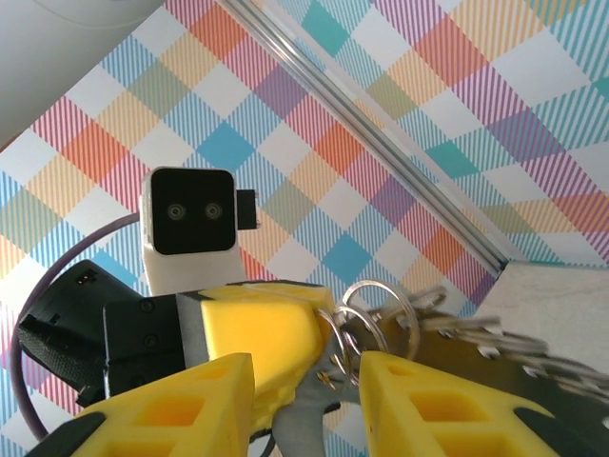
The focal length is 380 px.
Give me the depth of the spot at pixel column 383, row 23. (in meters) Leave out the unit.
=> 0.581
The spot at pixel column 269, row 270 farther than the spot at pixel column 512, row 69 by (meters)? Leave out the unit.
=> 0.285
Identify whichever of the spot at pixel column 108, row 203 and the spot at pixel column 375, row 440 lies farther from the camera.
=> spot at pixel column 108, row 203
Give me the range from the camera to the spot at pixel column 169, row 388. (in meters) Leave out the unit.
=> 0.072
Find the distance between the spot at pixel column 555, row 104 and the camera. (in meters) Leave out the unit.
=> 0.494
Give the 3D distance separating the spot at pixel column 269, row 270 and the spot at pixel column 512, row 69. (in meters) Leave out the unit.
=> 0.541
I want to know how far the spot at pixel column 169, row 388 is from the spot at pixel column 555, row 104. (in meters) Leave out the unit.
=> 0.593
